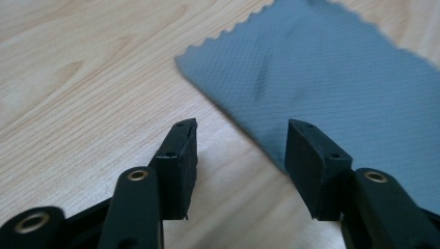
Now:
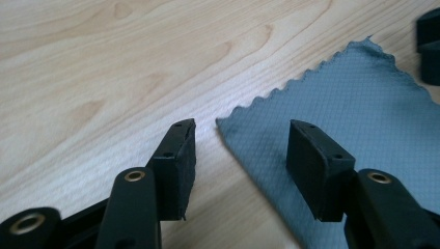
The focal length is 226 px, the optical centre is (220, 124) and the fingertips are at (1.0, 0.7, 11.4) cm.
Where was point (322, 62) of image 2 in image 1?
[264, 6]
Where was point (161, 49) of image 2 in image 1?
[127, 18]
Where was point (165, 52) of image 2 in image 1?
[131, 19]
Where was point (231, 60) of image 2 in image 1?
[187, 18]
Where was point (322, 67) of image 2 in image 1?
[264, 10]
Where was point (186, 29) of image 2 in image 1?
[147, 1]
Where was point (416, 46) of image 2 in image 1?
out of view
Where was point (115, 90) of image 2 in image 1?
[92, 52]
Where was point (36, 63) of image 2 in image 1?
[25, 42]
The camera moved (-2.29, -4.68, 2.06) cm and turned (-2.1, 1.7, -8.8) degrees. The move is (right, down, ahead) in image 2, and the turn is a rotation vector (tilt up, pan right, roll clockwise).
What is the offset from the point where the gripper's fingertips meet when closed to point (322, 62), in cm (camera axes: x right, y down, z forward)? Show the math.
Same point in image 1: (264, 6)
Lens distortion: small
With the camera's turn undone = (264, 6) rotated by (2.1, -1.7, 8.8) degrees = (276, 4)
Disparity in y = 4 - 62 = -58 px
Pixels from centre = 4 - 124 = -120 px
Depth = (focal length * move down - pixels from centre * move ahead) / disparity = (226 * (-4.68) - (-120) * 2.06) / (-58) = (-1057.68 - (-247.2)) / (-58) = -810.48 / (-58) = 14.0 cm
Right of the camera = (x - centre x) * depth / focal length = (322 - 220) * 14.0 / 226 = 6.3 cm
Down from the camera = (y - centre y) * depth / focal length = (62 - 124) * 14.0 / 226 = -3.8 cm
Offset = (right, down, depth) - fingertips = (6.3, -3.8, 14.0) - (1.0, 0.7, 11.4) = (5.3, -4.5, 2.6) cm
Between the fingers? no
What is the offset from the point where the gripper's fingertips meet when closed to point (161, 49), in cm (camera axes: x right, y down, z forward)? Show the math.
Same point in image 1: (127, 18)
Lens distortion: small
With the camera's turn undone = (127, 18) rotated by (2.1, -1.7, 8.8) degrees = (136, -8)
Disparity in y = -8 - 49 = -57 px
Pixels from centre = -8 - 124 = -132 px
Depth = (focal length * move down - pixels from centre * move ahead) / disparity = (226 * (-4.68) - (-132) * 2.06) / (-57) = (-1057.68 - (-271.92)) / (-57) = -785.76 / (-57) = 13.8 cm
Right of the camera = (x - centre x) * depth / focal length = (161 - 220) * 13.8 / 226 = -3.6 cm
Down from the camera = (y - centre y) * depth / focal length = (49 - 124) * 13.8 / 226 = -4.6 cm
Offset = (right, down, depth) - fingertips = (-3.6, -4.6, 13.8) - (1.0, 0.7, 11.4) = (-4.6, -5.3, 2.4) cm
Between the fingers? no
